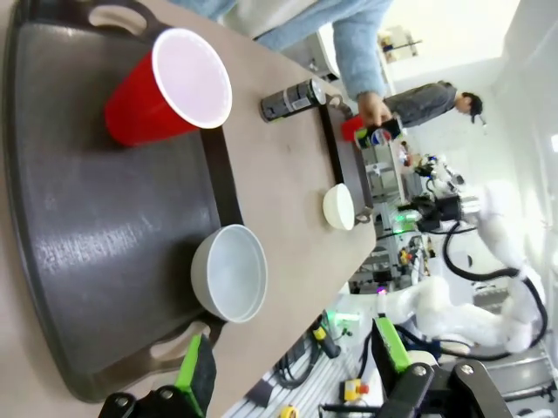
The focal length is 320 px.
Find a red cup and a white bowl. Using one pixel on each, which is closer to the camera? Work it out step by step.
Red cup: pixel (161, 89), depth ≈ 21.8 cm
White bowl: pixel (229, 266), depth ≈ 40.1 cm
Comparison: 21.8 < 40.1
Closer to the camera: red cup
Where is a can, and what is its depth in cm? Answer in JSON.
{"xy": [302, 96], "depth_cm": 51.7}
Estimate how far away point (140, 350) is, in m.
0.292
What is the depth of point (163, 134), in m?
0.272
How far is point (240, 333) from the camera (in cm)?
44.0
